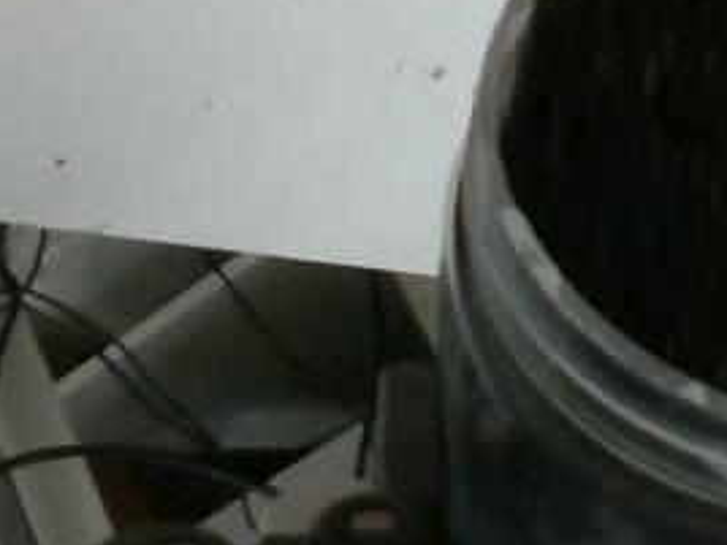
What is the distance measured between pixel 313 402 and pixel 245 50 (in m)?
1.137

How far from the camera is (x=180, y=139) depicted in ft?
1.591

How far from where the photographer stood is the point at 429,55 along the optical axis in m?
0.508

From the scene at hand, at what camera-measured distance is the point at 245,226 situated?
1.840 ft

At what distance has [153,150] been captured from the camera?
0.484 meters

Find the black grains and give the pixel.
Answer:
(703, 136)

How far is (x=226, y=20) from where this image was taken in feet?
1.432

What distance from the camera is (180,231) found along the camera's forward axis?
542 mm

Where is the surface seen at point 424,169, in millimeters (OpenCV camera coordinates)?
(22, -37, 588)

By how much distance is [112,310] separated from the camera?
1.622 m

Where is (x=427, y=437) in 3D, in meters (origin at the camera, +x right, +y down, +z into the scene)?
(0.007, 0.017, 0.169)

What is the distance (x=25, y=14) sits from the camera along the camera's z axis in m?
0.396
